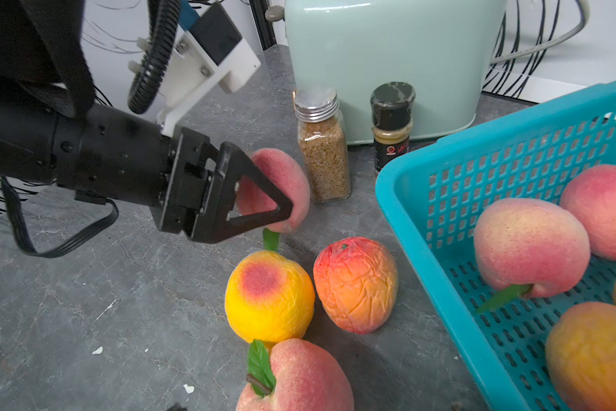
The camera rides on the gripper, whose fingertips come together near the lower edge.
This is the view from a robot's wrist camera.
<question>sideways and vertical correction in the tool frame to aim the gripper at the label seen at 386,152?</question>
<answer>To center the label seen at 386,152 on the tool axis, the gripper moves 7.1 cm right and 3.8 cm up.</answer>
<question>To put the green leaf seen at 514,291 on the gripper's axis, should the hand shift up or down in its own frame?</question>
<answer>For pointing at the green leaf seen at 514,291, the required vertical shift in the gripper frame is down.</answer>
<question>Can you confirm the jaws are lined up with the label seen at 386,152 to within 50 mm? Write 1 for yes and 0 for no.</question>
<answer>0</answer>
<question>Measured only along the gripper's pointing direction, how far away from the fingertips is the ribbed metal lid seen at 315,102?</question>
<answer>The ribbed metal lid seen at 315,102: 21.3 cm.</answer>
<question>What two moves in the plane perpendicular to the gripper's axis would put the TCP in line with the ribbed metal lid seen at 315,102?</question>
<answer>Move the gripper 0.4 cm left and 8.2 cm up.</answer>
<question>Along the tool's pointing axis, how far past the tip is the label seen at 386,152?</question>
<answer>Estimated 22.7 cm.</answer>
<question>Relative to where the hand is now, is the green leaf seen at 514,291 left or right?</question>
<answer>Right, no doubt.</answer>
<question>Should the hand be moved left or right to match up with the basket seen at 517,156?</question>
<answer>Right, judging by the image.</answer>
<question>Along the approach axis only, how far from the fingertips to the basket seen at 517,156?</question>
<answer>Something like 15.8 cm.</answer>
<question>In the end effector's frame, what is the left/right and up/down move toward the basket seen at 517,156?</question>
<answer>Aligning the claw with the basket seen at 517,156 in the end effector's frame takes 16.0 cm right and 4.6 cm up.</answer>
